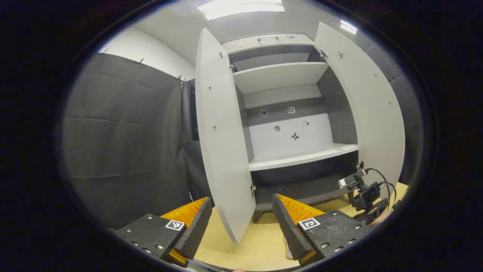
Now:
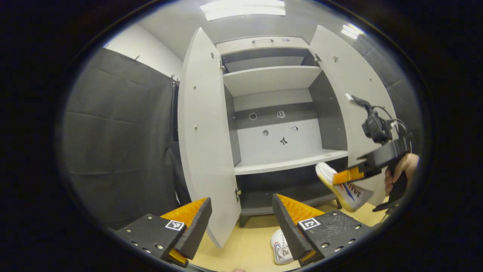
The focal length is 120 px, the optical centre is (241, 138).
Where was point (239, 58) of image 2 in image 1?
[246, 56]
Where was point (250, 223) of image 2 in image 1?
[263, 219]
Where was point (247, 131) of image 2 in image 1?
[259, 127]
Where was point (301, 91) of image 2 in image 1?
[310, 86]
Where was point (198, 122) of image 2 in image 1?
[216, 121]
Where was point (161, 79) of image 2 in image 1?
[169, 80]
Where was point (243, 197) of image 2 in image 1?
[257, 193]
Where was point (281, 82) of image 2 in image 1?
[290, 79]
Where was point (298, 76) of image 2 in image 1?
[305, 72]
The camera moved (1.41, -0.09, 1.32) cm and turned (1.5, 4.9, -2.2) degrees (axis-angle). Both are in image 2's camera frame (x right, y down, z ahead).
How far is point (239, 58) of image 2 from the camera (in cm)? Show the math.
Same point in image 1: (246, 56)
Lens distortion: too large to triangulate
Estimated depth ≈ 57.5 cm
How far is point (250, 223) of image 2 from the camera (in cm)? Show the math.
Same point in image 1: (263, 219)
Lens distortion: too large to triangulate
Estimated depth ≈ 37.9 cm
